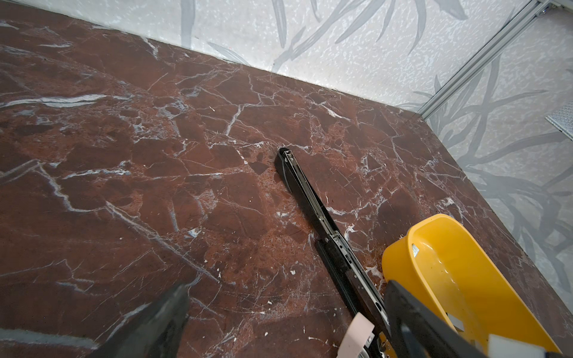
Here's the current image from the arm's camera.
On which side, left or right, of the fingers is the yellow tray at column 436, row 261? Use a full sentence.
Relative to my fingers, the yellow tray at column 436, row 261 is on my right.

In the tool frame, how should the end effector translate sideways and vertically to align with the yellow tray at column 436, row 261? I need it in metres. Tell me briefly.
It's 0.26 m to the right and 0.19 m down.

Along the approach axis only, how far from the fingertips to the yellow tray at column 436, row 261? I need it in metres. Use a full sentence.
The along-axis distance from the fingertips to the yellow tray at column 436, row 261 works out to 0.18 m.

